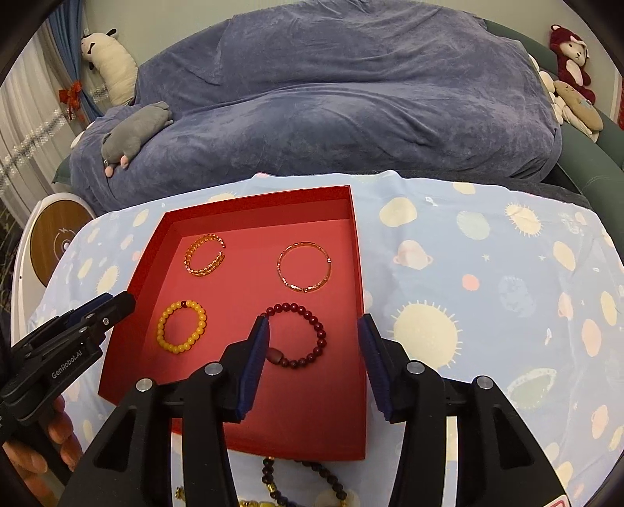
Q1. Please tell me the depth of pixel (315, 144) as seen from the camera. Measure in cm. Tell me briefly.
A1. The camera's distance to pixel (315, 144) comes out to 69.7 cm.

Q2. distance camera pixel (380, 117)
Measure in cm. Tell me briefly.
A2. The range from the camera to pixel (380, 117) is 63.8 cm.

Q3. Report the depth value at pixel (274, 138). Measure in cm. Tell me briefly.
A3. The z-distance from the camera to pixel (274, 138) is 69.7 cm.

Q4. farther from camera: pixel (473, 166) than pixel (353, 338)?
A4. yep

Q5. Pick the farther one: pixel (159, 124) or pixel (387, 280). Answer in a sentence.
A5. Comparing how far pixel (159, 124) and pixel (387, 280) are from the camera, the farther is pixel (159, 124).

